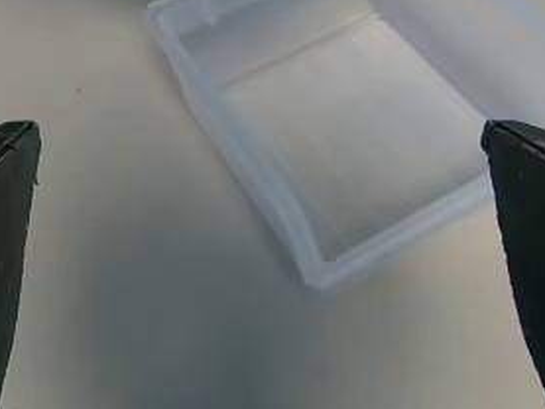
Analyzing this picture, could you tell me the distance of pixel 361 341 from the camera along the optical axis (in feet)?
0.737

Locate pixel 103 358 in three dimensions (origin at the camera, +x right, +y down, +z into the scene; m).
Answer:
(-0.049, 0.044, 0.226)

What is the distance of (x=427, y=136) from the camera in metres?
0.260

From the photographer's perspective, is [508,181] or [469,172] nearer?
[508,181]

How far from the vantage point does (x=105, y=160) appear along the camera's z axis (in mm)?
266

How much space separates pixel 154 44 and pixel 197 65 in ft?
0.122

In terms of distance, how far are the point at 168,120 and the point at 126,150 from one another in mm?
18

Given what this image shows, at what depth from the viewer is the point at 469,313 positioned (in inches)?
8.97

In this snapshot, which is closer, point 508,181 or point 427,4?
point 508,181

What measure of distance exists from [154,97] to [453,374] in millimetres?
138

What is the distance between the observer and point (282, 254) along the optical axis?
9.50 inches

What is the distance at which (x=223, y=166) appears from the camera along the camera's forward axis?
0.261 metres

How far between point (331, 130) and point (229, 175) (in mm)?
38

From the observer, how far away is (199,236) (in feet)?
0.809

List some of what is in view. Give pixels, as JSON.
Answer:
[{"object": "clear shallow box", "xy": [359, 115]}]

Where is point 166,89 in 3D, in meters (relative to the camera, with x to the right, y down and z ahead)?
(-0.039, -0.043, 0.282)

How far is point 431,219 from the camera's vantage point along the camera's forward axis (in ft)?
0.781
